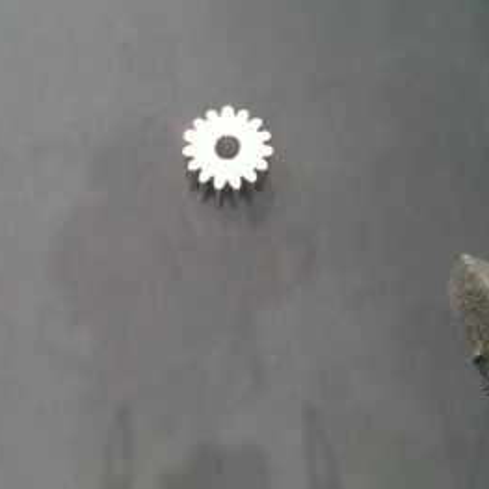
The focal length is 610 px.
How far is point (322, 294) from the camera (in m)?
0.359
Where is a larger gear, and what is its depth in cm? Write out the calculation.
Position in the image: (227, 149)
Opposite edges: (189, 160), (269, 136)
Apparent size = √((269 − 189)² + (160 − 136)²) = 84 px
True size ≈ 4.8 cm
Distance from the camera = focal length × true size ÷ apparent size = 610 × 4.8 ÷ 84 = 34.9 cm
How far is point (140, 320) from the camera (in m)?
0.363
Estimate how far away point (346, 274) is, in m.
0.361
